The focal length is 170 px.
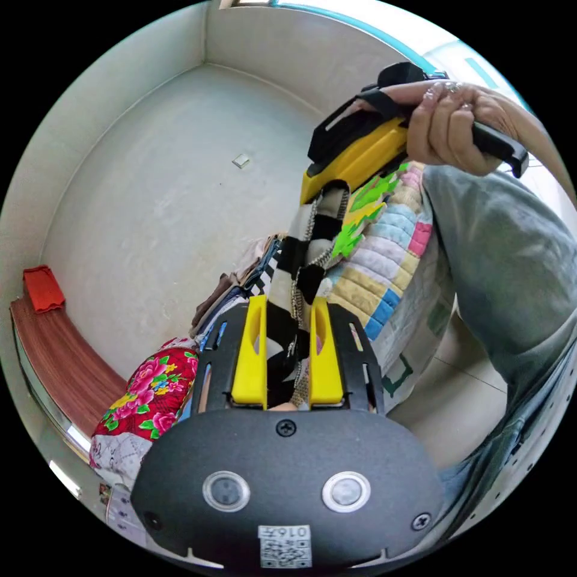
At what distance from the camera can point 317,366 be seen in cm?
7.2

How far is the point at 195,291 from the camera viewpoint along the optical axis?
1194 mm

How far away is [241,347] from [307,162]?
1.74 metres

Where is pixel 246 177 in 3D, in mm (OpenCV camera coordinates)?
(-357, -945, 1155)

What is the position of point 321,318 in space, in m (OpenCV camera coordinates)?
(0.019, 0.014, 0.100)

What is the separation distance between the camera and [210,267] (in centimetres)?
120.0

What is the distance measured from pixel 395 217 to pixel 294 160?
143.8 centimetres

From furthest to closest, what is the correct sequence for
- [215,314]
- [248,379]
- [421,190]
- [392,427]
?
[215,314] → [421,190] → [248,379] → [392,427]

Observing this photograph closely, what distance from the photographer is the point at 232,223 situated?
3.919 ft

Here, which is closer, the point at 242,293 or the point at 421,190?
the point at 421,190

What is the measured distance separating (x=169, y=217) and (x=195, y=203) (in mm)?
233

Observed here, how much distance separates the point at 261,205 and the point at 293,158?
56.7 cm

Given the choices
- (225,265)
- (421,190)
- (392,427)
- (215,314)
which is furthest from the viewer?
(225,265)

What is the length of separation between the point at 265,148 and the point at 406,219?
1.50 metres

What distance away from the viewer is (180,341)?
3.504 ft

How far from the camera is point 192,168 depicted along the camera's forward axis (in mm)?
1010

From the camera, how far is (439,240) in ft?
0.84

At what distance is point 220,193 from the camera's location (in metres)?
1.12

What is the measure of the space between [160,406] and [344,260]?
2.684 feet

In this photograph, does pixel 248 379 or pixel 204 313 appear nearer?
pixel 248 379

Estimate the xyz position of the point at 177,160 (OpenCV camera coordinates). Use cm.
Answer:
(-93.8, -110.2, 94.8)

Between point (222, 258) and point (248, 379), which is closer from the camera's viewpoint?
point (248, 379)

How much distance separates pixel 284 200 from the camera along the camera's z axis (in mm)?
1274
